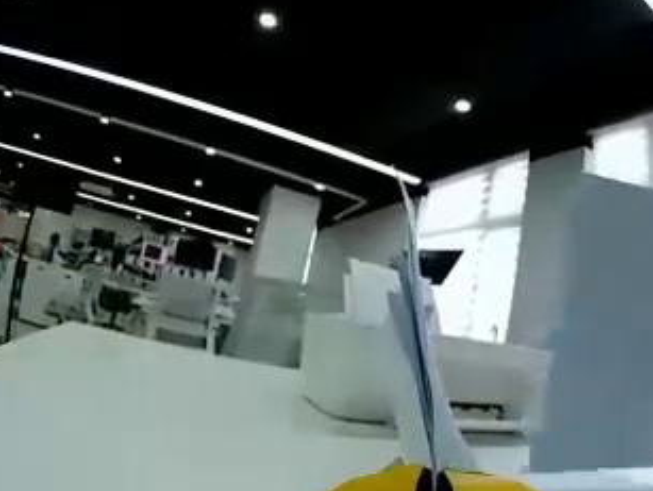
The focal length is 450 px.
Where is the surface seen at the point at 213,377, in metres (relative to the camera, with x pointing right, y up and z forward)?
(-0.206, -0.226, 0.751)

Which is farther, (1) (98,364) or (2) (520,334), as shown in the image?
(2) (520,334)

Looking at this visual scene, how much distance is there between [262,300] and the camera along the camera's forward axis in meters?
1.468

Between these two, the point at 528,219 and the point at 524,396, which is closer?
the point at 524,396

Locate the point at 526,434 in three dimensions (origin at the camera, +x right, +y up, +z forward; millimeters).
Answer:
(305, -302, 610)

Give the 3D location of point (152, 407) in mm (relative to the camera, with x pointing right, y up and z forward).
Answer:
(-205, -176, 458)

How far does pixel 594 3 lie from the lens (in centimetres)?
207.4

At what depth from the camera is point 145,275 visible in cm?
629.5

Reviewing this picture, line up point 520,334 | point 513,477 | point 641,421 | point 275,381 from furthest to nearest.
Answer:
point 520,334 → point 275,381 → point 513,477 → point 641,421

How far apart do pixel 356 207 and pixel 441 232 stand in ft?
6.775

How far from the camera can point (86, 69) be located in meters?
3.578

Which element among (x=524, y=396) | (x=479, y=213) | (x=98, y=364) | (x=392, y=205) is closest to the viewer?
(x=98, y=364)

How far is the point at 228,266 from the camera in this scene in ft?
21.451

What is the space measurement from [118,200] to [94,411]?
6677 millimetres

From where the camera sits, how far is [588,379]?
34.5 cm

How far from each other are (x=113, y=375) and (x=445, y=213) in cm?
456.0

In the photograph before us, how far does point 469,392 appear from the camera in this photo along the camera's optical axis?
0.695 meters

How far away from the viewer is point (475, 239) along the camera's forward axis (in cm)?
417.0

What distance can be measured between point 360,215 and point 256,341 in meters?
5.507

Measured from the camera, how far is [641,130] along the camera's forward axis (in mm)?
2591

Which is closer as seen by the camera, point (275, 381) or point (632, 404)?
point (632, 404)

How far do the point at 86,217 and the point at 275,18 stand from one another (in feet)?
16.471

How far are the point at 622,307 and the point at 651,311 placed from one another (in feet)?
0.113
